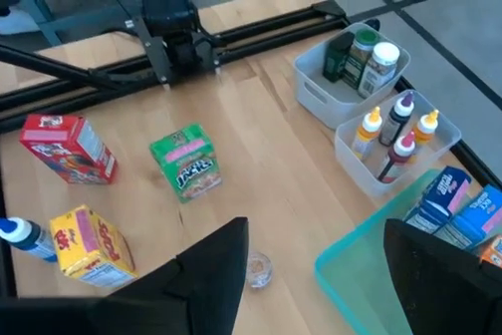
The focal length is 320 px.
The green tray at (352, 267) is located 39.7 centimeters from the end effector's fingertips.
The forward offset of the orange carton at (93, 249) from the gripper's fingertips along the gripper's axis is 20.5 centimeters.
With respect to the gripper tips, the lateral displacement of the orange carton at (93, 249) is 22.5 centimeters left.
The gripper, to aim squarely at the orange carton at (93, 249), must move in the image down.
